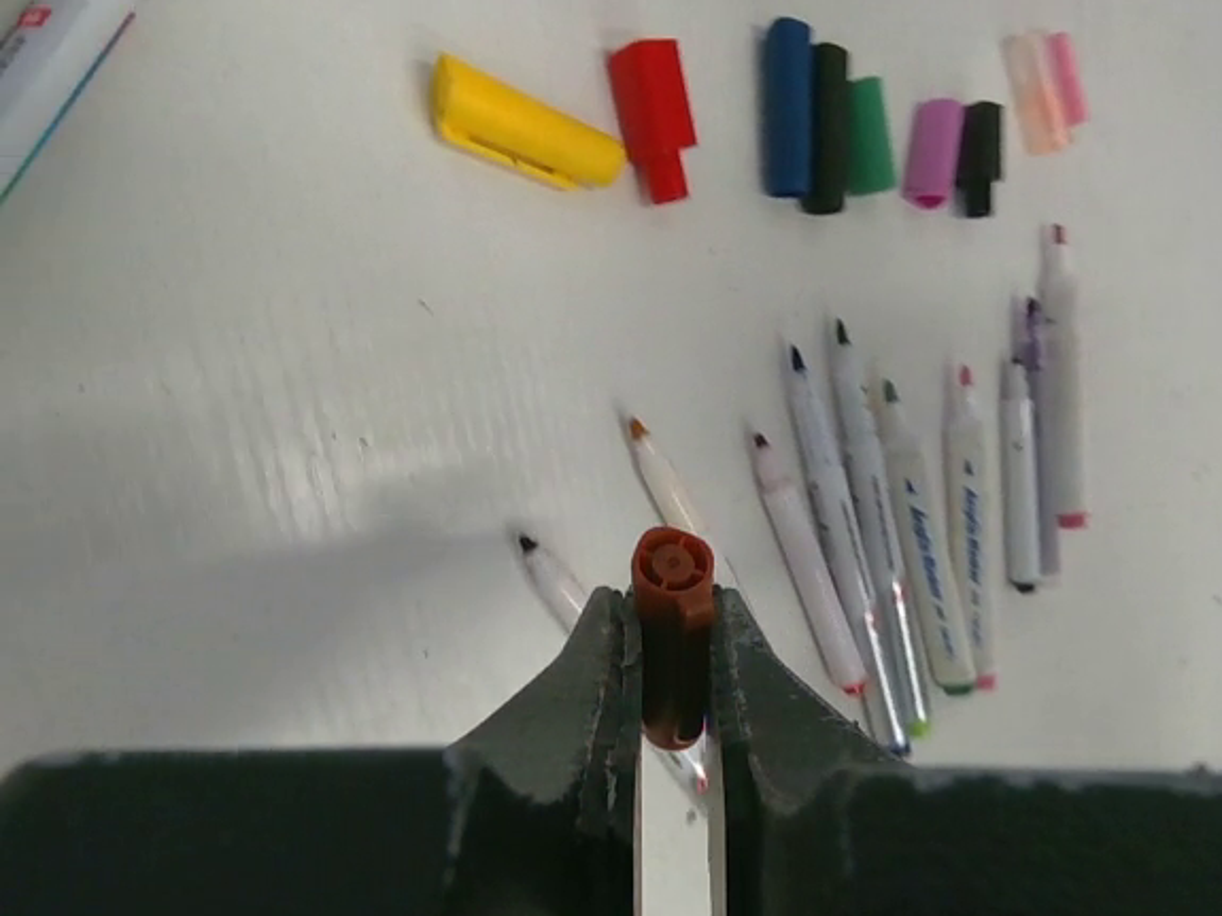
1. What is the longest dimension of the yellow cap? In centimetres, please. Tell me briefly.
4.0 cm or so.
2. Width of the yellow cap please. In centimetres, please. Tell me briefly.
About 1.4 cm, judging by the image.
3. Give the depth of the yellow cap relative to the camera. In centimetres, please. Answer in a sentence.
It's about 16.1 cm away.
